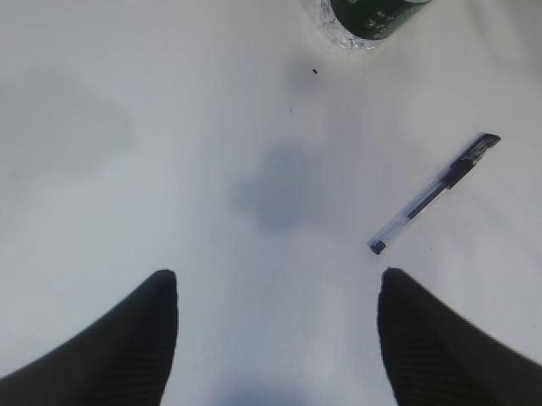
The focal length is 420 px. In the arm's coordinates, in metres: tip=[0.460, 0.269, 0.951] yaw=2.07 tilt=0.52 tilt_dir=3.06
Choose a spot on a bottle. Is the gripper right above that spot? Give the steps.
Bottle: at (354, 24)
Going straight down, the gripper lands at: (199, 248)
Error right in the image ~ 0.100 m
Error up in the image ~ 0.156 m
Image right, in the arm's axes = (cos(yaw), sin(yaw)) = (cos(2.07), sin(2.07)) = (-0.479, 0.878)
Image up, in the arm's axes = (-sin(yaw), cos(yaw)) = (-0.878, -0.479)
Move = error right * image right + error up * image up = 0.100 * (-0.479, 0.878) + 0.156 * (-0.878, -0.479) = (-0.185, 0.013) m
Goal = tip + move = (0.460, 0.269) + (-0.185, 0.013) = (0.275, 0.282) m
Length of the move = sqrt((-0.185)**2 + 0.013**2) = 0.185 m
Lined up (within 0.02 m)? 0.185 >= 0.02, so no
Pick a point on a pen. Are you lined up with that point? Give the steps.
Pen: at (486, 141)
Going straight down, the gripper lands at: (199, 248)
Error right in the image ~ 0.238 m
Error up in the image ~ 0.086 m
Image right, in the arm's axes = (cos(yaw), sin(yaw)) = (cos(2.07), sin(2.07)) = (-0.479, 0.878)
Image up, in the arm's axes = (-sin(yaw), cos(yaw)) = (-0.878, -0.479)
Move = error right * image right + error up * image up = 0.238 * (-0.479, 0.878) + 0.086 * (-0.878, -0.479) = (-0.190, 0.168) m
Goal = tip + move = (0.460, 0.269) + (-0.190, 0.168) = (0.270, 0.437) m
Length of the move = sqrt((-0.190)**2 + 0.168**2) = 0.254 m
Lined up (within 0.02 m)? 0.254 >= 0.02, so no
